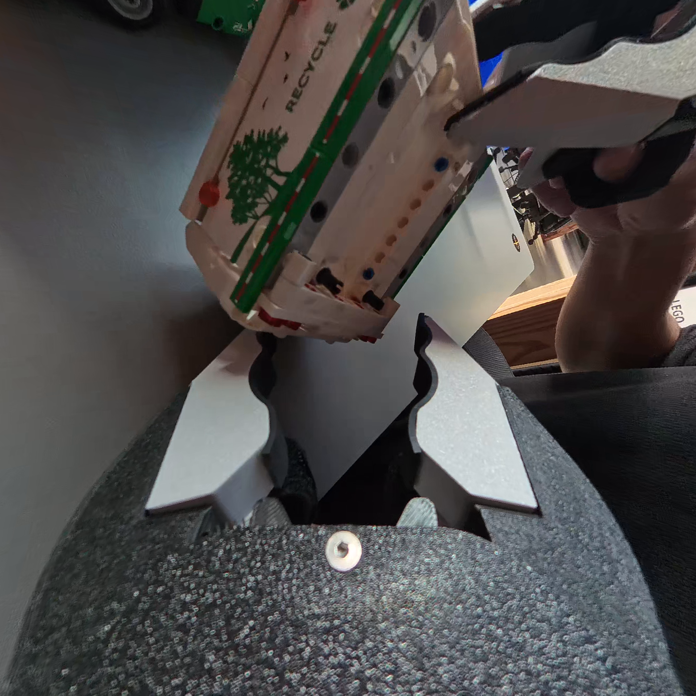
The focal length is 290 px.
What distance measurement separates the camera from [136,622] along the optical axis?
0.137 ft

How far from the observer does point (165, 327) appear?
0.392ft

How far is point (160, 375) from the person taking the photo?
0.115m

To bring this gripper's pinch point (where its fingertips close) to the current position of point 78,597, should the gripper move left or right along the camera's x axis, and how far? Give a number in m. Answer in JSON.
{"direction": "left", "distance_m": 0.044}

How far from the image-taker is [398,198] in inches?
3.90

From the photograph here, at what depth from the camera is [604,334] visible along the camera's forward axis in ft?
1.008

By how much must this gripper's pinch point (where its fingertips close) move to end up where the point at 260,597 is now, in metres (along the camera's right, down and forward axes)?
(-0.013, 0.052, -0.108)

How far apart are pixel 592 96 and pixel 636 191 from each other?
0.159ft

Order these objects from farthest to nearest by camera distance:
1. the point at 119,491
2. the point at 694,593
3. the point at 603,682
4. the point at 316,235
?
the point at 694,593, the point at 316,235, the point at 119,491, the point at 603,682

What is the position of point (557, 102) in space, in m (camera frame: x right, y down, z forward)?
(0.063, -0.074, 0.089)

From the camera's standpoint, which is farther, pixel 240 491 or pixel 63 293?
pixel 63 293

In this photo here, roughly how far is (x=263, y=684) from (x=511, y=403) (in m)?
0.080

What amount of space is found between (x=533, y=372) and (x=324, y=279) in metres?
0.686

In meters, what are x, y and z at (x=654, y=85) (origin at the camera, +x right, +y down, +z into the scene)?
(0.089, -0.076, 0.085)

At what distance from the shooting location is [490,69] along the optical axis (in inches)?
12.98

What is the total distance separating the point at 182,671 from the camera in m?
0.038

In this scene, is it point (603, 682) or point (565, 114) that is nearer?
point (603, 682)

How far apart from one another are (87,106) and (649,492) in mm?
343

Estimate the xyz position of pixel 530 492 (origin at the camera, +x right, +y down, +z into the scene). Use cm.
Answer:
(3.9, 3.1, 6.3)

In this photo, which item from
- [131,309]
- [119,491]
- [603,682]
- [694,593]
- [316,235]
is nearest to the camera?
[603,682]

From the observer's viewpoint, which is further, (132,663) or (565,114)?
(565,114)

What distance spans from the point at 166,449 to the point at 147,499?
1.3 centimetres

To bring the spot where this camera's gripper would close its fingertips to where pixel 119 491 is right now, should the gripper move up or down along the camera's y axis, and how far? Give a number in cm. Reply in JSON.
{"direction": "down", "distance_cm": 4.5}

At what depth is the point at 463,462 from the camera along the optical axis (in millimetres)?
68

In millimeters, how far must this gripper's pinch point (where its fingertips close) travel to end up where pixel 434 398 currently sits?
77

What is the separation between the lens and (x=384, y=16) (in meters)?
0.064

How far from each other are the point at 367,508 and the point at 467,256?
0.306 metres
